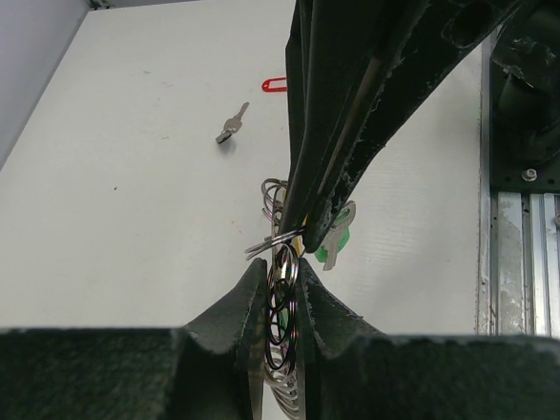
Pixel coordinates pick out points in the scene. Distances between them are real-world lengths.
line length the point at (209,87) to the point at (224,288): 12.3 inches
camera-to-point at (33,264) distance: 20.0 inches
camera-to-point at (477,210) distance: 15.4 inches
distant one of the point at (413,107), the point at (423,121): The point at (423,121)
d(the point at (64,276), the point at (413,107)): 20.3 inches
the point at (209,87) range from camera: 22.3 inches
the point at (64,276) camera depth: 19.1 inches
